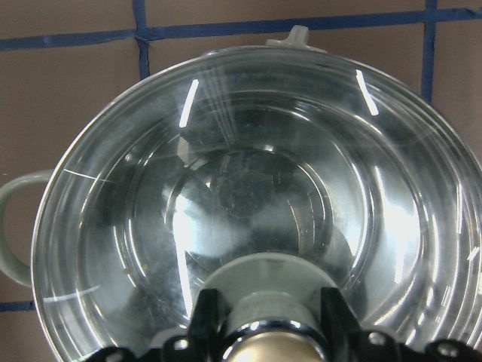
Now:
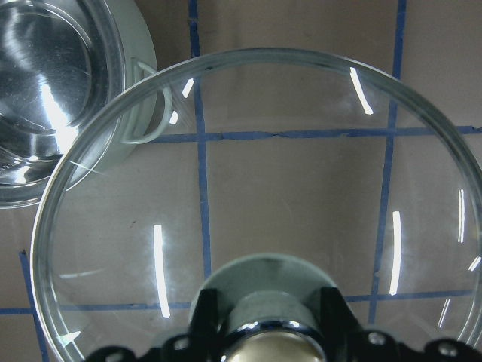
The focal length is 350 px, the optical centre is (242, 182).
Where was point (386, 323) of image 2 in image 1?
out of view
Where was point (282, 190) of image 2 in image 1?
out of view
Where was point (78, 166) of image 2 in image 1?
moved
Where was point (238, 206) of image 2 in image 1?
hidden
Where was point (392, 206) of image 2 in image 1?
out of view
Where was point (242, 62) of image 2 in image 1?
moved
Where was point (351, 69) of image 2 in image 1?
moved
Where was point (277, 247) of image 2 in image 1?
out of view
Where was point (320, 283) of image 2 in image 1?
moved
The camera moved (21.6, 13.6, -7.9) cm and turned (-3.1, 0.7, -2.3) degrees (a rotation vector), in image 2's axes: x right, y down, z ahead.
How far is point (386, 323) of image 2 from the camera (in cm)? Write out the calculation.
Match in image 1: out of view, so can't triangulate
Depth: about 51.8 cm
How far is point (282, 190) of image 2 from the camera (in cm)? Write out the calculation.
Match in image 1: out of view, so can't triangulate
Depth: about 45.4 cm
